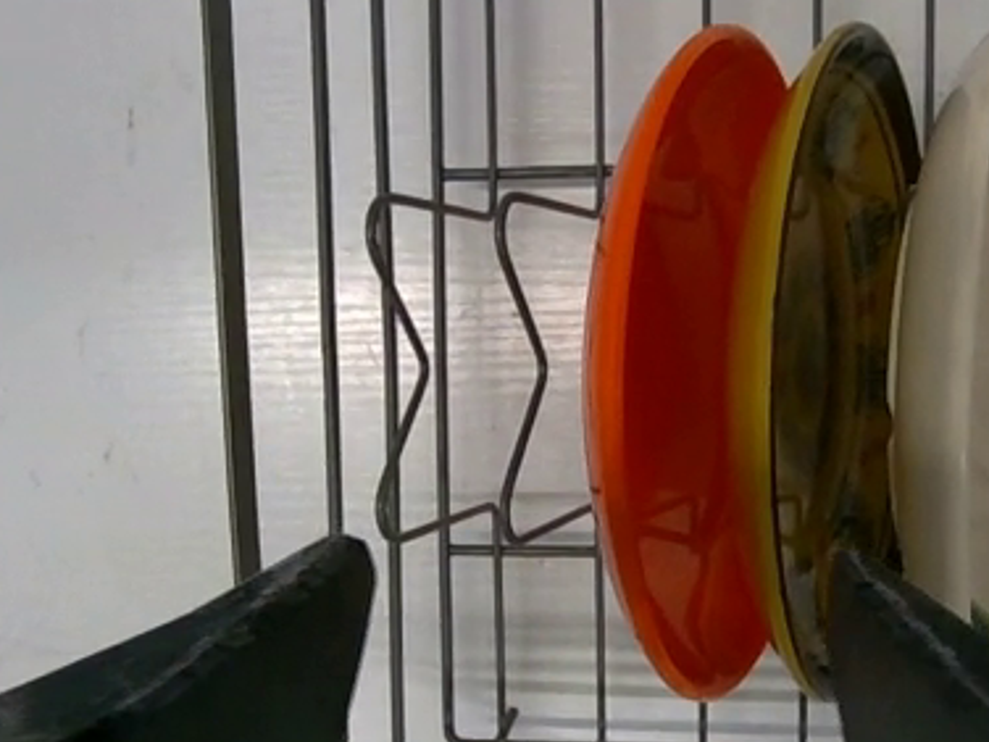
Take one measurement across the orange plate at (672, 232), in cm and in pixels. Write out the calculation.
Real span ≈ 12.3 cm
Edges: (670, 684), (689, 40)
Span in the image = √((689 - 670)² + (684 - 40)²) = 644 px
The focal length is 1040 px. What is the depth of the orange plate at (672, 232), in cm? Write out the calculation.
Depth = focal length · real span / span in the image = 1040 · 12.3 / 644 = 19.9 cm
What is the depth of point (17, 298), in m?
0.33
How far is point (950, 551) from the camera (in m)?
0.18
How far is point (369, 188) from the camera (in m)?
0.32
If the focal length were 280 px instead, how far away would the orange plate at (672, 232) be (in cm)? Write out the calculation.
Depth = focal length · real span / span in the image = 280 · 12.3 / 644 = 5.3 cm
